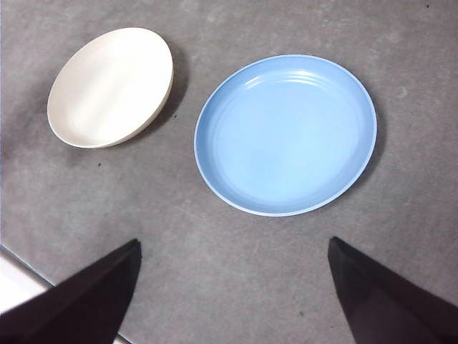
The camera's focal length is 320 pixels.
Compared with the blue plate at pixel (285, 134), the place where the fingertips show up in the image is lower.
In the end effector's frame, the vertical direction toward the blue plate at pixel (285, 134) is down.
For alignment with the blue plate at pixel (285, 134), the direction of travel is right.
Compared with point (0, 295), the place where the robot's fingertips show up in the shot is higher.
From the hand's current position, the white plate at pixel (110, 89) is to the left.
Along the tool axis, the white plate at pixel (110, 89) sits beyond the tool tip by 390 millimeters.
